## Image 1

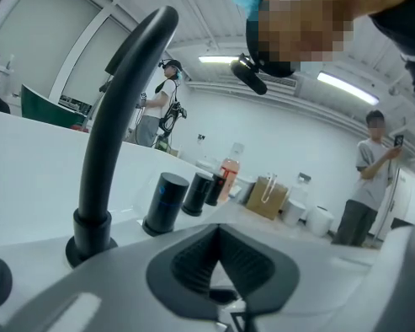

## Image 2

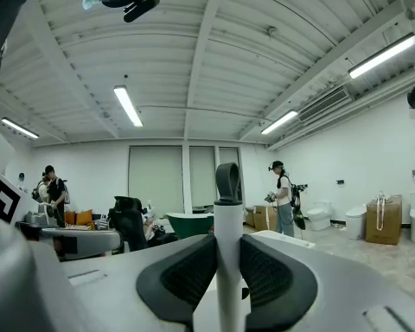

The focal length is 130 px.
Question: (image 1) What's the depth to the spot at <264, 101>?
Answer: 2.68 m

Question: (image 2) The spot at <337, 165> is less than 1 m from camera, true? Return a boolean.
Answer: False

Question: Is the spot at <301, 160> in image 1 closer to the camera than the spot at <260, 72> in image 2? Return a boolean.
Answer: False

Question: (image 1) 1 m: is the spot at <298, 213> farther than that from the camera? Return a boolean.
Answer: True

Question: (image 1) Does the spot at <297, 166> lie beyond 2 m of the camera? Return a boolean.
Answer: True

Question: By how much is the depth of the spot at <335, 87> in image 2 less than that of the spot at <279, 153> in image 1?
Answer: 1.27 m

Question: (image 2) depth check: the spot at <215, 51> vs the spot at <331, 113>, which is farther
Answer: The spot at <331, 113>

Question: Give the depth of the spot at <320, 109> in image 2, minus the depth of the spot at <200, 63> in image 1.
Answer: -0.77 m

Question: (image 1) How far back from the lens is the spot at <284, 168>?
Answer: 2.49 m

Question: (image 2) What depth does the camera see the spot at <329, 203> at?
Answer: 2.01 m

